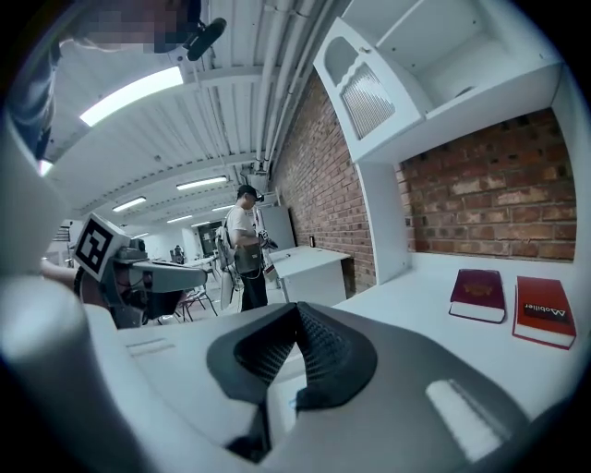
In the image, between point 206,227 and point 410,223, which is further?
point 206,227

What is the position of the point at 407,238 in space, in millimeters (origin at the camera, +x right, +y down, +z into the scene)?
(519, 19, 557)

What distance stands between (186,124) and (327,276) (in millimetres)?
2708

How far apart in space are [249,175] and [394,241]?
11.409 ft

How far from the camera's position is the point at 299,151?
1.60 m

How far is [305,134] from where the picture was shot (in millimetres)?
1358

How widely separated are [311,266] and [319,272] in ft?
0.23

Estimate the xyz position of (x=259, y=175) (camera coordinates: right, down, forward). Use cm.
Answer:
(-88.0, -141.3, 309.5)

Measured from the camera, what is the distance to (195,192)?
337.9 cm

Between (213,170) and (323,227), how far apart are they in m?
3.02

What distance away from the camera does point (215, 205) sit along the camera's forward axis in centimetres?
359.7

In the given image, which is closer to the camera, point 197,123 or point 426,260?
point 426,260

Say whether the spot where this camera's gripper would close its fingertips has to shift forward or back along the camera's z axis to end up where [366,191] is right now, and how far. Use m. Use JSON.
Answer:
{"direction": "forward", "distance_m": 0.376}

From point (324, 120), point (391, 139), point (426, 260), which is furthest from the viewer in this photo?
point (324, 120)

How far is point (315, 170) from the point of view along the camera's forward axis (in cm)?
136.3

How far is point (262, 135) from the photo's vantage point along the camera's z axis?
174.7cm

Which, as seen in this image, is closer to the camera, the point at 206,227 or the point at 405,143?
the point at 405,143

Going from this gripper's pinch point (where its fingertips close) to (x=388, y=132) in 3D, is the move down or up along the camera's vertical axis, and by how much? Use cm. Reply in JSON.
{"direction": "up", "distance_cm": 34.7}

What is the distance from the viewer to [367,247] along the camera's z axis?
3.005ft

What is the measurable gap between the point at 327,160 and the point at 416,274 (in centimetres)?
107.4

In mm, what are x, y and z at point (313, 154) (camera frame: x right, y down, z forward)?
(168, -825, 1318)

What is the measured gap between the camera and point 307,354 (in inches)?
3.27

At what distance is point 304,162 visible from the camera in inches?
61.28

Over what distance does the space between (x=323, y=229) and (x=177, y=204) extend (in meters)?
4.25

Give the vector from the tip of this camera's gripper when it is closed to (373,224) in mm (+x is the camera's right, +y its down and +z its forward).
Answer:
(297, -94, 385)

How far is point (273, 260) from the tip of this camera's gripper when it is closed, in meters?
1.46

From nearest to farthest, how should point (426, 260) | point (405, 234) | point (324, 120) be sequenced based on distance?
point (426, 260), point (405, 234), point (324, 120)
